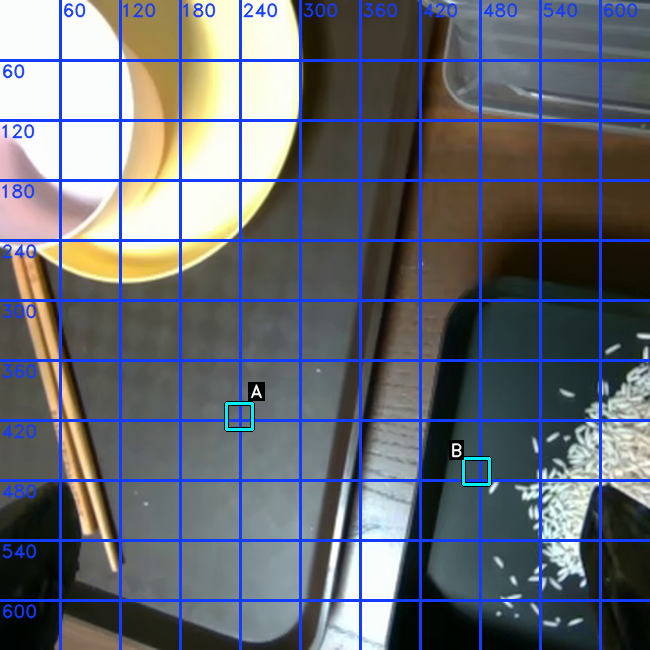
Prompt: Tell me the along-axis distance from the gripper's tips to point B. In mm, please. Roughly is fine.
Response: 144 millimeters

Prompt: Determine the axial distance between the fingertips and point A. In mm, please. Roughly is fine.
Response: 181 millimeters

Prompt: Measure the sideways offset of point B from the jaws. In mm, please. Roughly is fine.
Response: 69 millimeters right

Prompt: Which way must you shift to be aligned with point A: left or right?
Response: left

